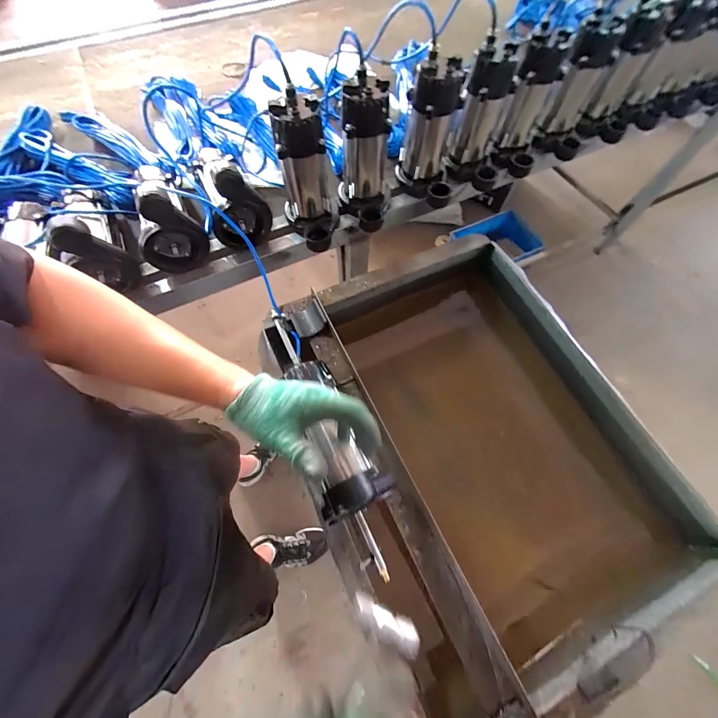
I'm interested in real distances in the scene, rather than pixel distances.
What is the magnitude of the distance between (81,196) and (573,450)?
120.9 centimetres

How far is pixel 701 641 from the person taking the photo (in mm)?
1187

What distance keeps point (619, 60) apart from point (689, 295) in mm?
1417

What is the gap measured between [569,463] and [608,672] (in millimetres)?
381

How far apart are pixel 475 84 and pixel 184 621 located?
1.053 m

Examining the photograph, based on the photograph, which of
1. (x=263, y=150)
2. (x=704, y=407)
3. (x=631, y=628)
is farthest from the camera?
(x=704, y=407)

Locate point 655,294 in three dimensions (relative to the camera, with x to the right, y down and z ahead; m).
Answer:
(1.574, -0.343, 1.670)

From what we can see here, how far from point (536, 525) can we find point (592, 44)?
1067 mm

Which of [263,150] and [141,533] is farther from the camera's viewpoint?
[263,150]

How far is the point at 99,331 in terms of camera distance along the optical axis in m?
0.296

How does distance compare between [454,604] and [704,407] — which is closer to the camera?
[454,604]

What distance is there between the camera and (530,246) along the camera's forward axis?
1636 millimetres

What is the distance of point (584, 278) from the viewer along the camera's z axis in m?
1.835

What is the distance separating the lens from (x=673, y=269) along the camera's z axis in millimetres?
1631

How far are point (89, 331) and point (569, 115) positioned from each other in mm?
1139

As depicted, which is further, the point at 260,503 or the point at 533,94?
the point at 260,503

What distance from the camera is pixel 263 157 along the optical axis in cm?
83.4

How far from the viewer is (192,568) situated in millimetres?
381

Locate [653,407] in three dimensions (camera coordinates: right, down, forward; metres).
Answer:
(1.464, 0.242, 1.564)

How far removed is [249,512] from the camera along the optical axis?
4.104 ft

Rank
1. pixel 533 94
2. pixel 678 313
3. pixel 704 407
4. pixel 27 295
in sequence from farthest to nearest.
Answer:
pixel 678 313, pixel 704 407, pixel 533 94, pixel 27 295

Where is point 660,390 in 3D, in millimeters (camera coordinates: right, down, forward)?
(1517, 159, 1584)

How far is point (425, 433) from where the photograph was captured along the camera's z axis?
812 millimetres
